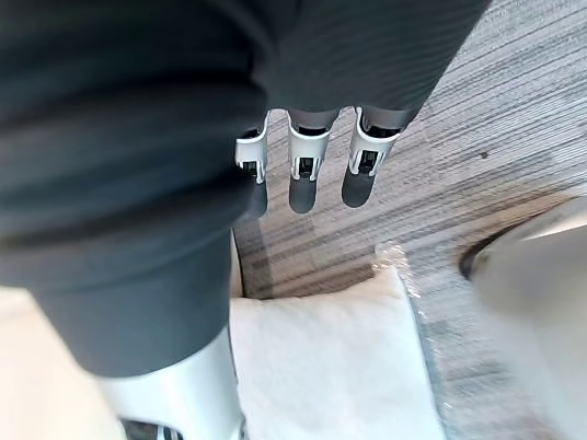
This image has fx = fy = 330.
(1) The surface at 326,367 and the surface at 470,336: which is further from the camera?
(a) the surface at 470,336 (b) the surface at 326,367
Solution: a
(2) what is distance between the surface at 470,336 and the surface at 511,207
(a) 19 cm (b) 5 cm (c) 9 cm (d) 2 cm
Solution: a
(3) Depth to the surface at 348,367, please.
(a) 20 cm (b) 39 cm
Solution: b
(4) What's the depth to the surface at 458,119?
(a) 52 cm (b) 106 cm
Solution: a
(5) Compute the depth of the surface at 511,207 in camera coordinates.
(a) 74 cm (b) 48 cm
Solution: b
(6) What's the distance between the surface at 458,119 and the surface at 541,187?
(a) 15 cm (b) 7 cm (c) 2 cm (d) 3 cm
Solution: a
